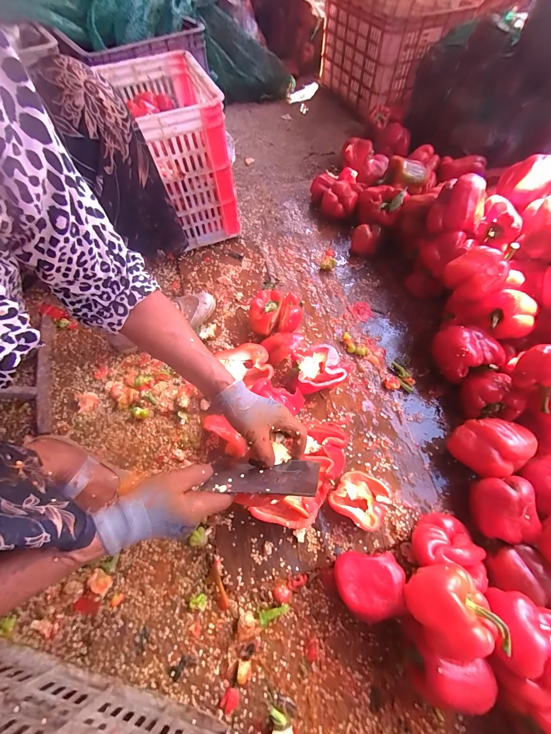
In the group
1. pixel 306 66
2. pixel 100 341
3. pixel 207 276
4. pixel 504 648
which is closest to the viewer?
pixel 504 648

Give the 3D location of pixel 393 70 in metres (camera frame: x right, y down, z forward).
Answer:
(0.420, -1.056, 1.023)

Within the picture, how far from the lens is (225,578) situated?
1.453ft

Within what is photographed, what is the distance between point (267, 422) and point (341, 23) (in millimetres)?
1484

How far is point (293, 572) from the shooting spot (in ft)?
1.47

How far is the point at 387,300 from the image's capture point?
0.69 meters

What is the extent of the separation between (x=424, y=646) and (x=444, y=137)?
4.222ft

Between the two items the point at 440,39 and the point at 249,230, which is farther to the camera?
the point at 440,39

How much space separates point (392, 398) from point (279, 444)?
0.29 meters

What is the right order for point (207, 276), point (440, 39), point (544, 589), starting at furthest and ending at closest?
point (440, 39)
point (207, 276)
point (544, 589)

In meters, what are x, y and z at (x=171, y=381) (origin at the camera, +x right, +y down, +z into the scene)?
(-0.222, 0.030, 0.610)

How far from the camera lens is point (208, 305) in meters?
0.64

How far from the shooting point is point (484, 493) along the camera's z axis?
44.2 centimetres

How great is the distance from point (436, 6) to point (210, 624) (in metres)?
1.68

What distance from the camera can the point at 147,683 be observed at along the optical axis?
1.313 feet

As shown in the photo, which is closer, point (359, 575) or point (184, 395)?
point (359, 575)

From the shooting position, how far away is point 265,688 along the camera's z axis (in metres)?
0.40

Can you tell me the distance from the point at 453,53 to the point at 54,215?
1377 millimetres

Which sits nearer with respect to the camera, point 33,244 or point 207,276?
point 33,244

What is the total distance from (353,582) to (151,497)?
0.970ft

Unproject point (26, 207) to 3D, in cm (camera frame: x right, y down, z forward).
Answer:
(-16.4, -10.5, 18.9)

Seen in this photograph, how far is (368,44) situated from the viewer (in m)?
1.01

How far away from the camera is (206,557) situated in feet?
1.53
